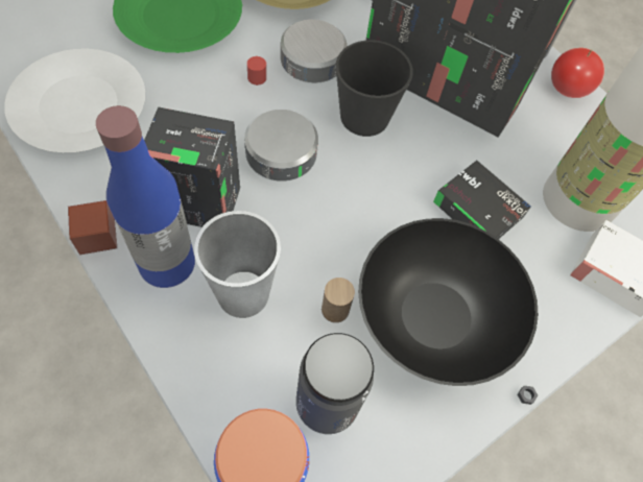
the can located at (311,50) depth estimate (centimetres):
75.6
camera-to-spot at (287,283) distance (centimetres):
64.0
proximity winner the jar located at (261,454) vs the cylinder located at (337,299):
jar
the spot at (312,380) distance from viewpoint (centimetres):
46.9
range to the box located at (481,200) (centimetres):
67.5
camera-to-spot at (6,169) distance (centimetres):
155.2
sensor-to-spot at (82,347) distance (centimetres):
134.4
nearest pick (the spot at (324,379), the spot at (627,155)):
spot at (324,379)
